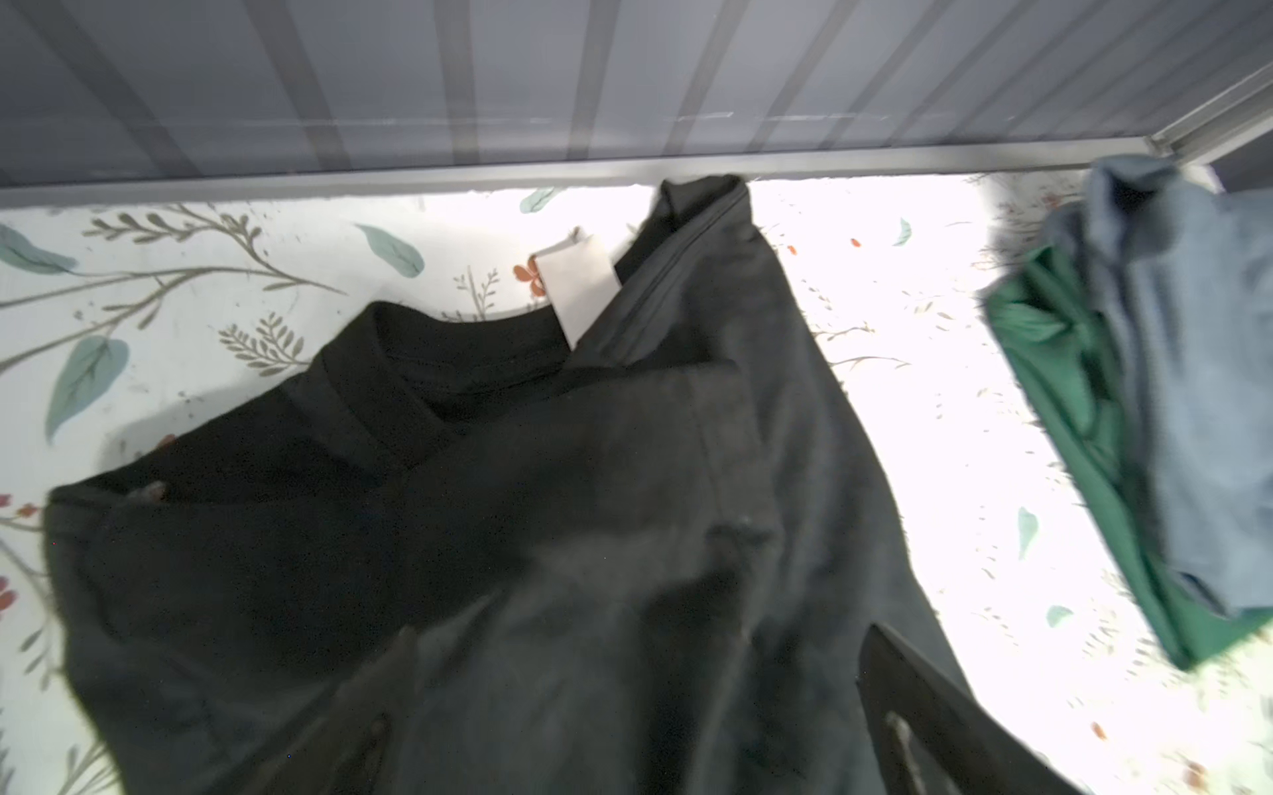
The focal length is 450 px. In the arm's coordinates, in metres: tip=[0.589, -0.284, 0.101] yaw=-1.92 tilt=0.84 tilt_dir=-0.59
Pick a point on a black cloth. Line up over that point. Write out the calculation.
Black cloth: pixel (541, 550)
Where the gripper would land: (584, 622)
Offset right in the image ≈ -0.016 m
Offset up in the image ≈ 0.021 m
Image right, in the arm's axes = (cos(yaw), sin(yaw)) = (cos(-1.92), sin(-1.92)) = (-0.342, -0.940)
Image up, in the arm's axes = (-sin(yaw), cos(yaw)) = (0.940, -0.342)
Move = offset right × image right + offset up × image up = -0.016 × (-0.342, -0.940) + 0.021 × (0.940, -0.342) = (0.025, 0.008) m
Target = tip + move = (0.589, -0.284) + (0.025, 0.008) = (0.614, -0.276) m
Length of the move = √(0.025² + 0.008²) = 0.026 m
Lined up already (within 0.02 m)? 0.026 ≥ 0.02, so no
